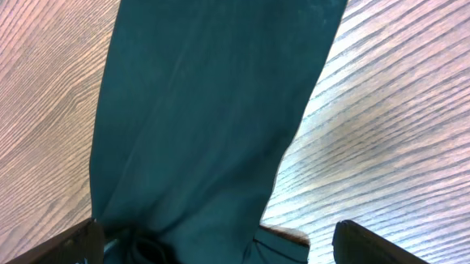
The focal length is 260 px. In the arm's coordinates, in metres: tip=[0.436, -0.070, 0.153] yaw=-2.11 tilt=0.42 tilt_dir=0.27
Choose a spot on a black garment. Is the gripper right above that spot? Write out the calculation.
Black garment: at (215, 58)
Where the gripper would land: (270, 151)
Gap right in the image ≈ -0.055 m
Gap up in the image ≈ 0.086 m
Image right, in the arm's axes = (cos(yaw), sin(yaw)) = (cos(-2.11), sin(-2.11)) = (-0.513, -0.858)
Image up, in the arm's axes = (-sin(yaw), cos(yaw)) = (0.858, -0.513)
Move = gap right × image right + gap up × image up = -0.055 × (-0.513, -0.858) + 0.086 × (0.858, -0.513) = (0.102, 0.003) m
Target = tip + move = (0.436, -0.070) + (0.102, 0.003) = (0.538, -0.067) m
Distance to move = √(0.102² + 0.003²) = 0.102 m
Lined up (within 0.02 m)? 0.102 ≥ 0.02, so no
